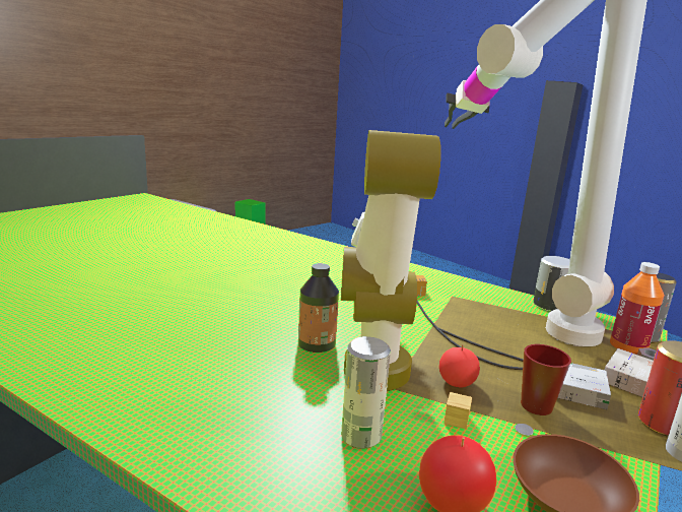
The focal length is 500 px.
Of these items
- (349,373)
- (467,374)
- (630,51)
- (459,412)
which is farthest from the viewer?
(630,51)

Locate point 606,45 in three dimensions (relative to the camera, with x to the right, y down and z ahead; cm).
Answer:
(44.6, -35.4, 80.0)

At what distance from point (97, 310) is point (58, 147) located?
89.9 cm

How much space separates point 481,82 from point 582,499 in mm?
722

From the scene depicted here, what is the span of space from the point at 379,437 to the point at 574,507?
0.24 m

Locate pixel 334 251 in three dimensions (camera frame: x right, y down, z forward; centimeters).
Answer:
(-1.7, -1.2, 137.6)

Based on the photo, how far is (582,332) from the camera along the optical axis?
0.90 meters

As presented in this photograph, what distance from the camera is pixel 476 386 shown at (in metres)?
0.77

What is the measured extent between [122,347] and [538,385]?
0.65m

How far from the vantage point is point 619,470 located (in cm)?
56.0

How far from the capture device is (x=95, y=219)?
5.002 feet

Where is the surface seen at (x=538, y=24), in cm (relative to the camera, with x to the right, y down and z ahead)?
(33.7, -39.4, 82.0)

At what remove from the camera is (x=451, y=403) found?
2.194 feet

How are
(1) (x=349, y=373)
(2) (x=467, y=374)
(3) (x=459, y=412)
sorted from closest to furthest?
1. (1) (x=349, y=373)
2. (3) (x=459, y=412)
3. (2) (x=467, y=374)

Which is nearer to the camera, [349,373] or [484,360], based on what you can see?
[349,373]

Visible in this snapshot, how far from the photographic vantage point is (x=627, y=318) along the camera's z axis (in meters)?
0.89

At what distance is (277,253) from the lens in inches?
52.40

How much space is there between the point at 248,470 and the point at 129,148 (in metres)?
1.52

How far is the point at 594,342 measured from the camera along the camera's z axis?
2.968 ft

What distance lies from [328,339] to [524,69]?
0.59 metres

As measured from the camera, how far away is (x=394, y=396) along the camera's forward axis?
2.407ft
